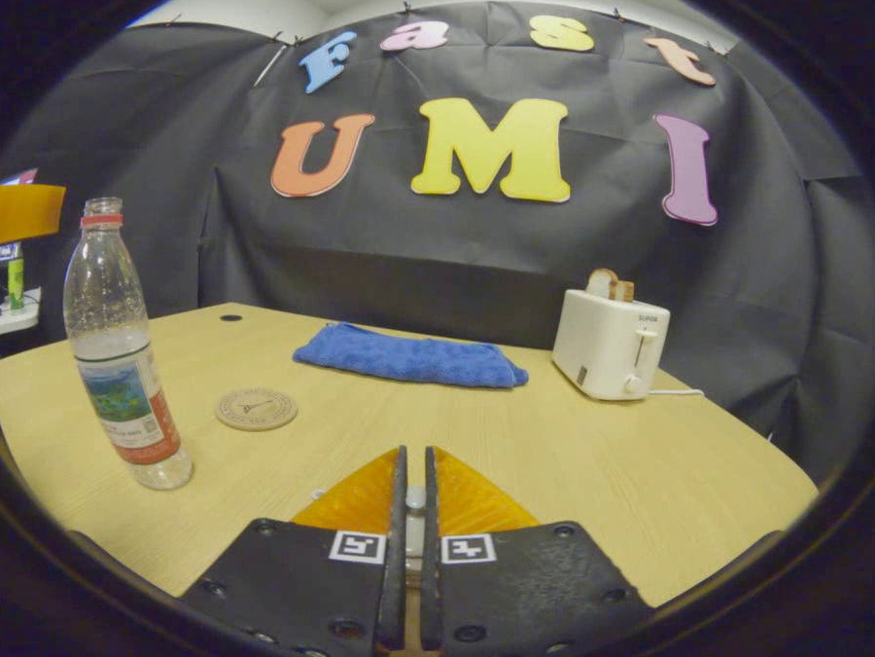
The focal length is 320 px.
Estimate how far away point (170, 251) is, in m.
0.947
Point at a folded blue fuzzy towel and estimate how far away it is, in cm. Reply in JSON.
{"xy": [409, 357], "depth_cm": 47.2}
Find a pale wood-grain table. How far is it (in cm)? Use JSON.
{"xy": [577, 462], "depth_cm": 26.4}
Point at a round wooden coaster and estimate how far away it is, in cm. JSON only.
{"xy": [256, 409], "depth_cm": 29.3}
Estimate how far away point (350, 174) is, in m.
0.791
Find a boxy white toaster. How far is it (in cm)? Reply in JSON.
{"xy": [611, 344], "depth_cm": 40.7}
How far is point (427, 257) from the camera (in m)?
0.749
